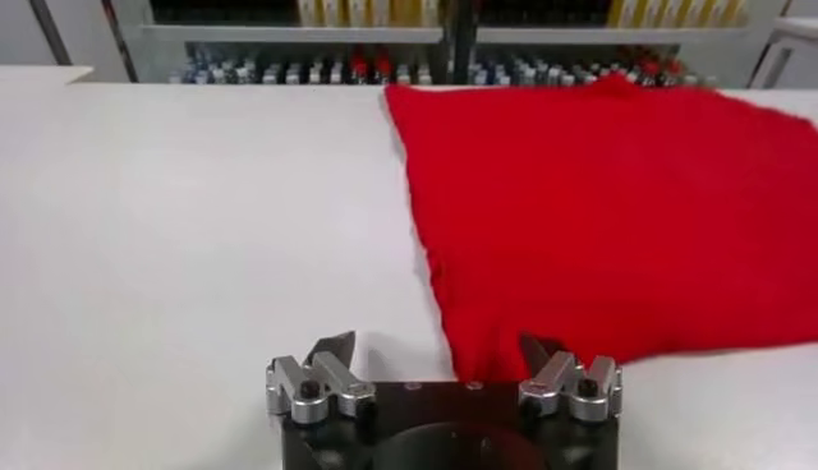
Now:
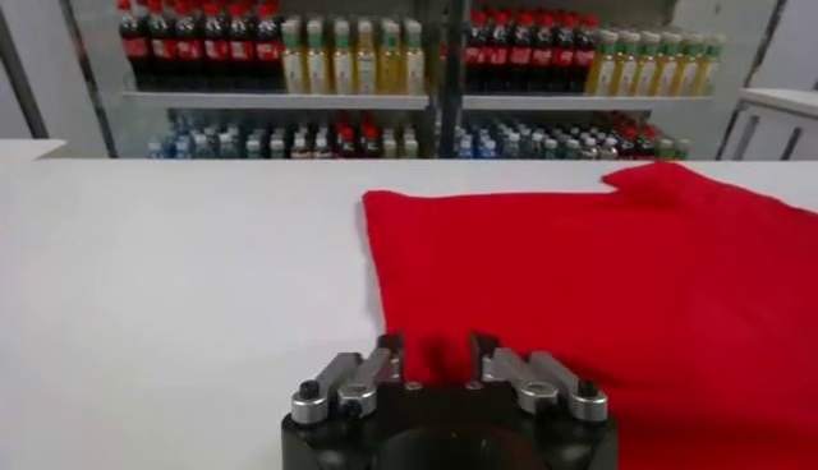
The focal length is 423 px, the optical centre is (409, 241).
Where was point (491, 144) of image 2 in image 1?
[506, 80]
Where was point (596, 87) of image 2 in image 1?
[619, 19]
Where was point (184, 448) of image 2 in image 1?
[204, 296]
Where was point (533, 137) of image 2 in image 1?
[550, 73]
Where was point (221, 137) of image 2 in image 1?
[238, 72]
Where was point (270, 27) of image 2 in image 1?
out of view
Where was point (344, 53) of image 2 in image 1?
out of view
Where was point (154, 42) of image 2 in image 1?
out of view
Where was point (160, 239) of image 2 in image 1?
[182, 151]
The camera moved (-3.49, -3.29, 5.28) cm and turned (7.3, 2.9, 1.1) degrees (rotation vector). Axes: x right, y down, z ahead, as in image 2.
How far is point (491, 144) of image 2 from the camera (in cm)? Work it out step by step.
Same point in image 1: (506, 80)
Lens distortion: small
With the camera's turn undone = (506, 80) rotated by (-7.3, -2.9, -1.1) degrees = (478, 139)
Disparity in x = 478 - 491 = -13 px
Pixels from centre = 478 - 409 = 69 px
Depth = (focal length * move right - pixels from centre * move ahead) / disparity = (423 * (-3.49) - 69 * 5.28) / (-13) = (-1476.27 - 364.32) / (-13) = -1840.59 / (-13) = 141.6 cm
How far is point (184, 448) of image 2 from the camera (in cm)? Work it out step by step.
Same point in image 1: (204, 296)
Lens distortion: small
With the camera's turn undone = (204, 296) rotated by (-7.3, -2.9, -1.1) degrees = (173, 359)
Disparity in y = 359 - 448 = -89 px
Pixels from centre = 359 - 241 = 118 px
Depth = (focal length * move down - pixels from centre * move ahead) / disparity = (423 * (-3.29) - 118 * 5.28) / (-89) = (-1391.67 - 623.04) / (-89) = -2014.71 / (-89) = 22.6 cm
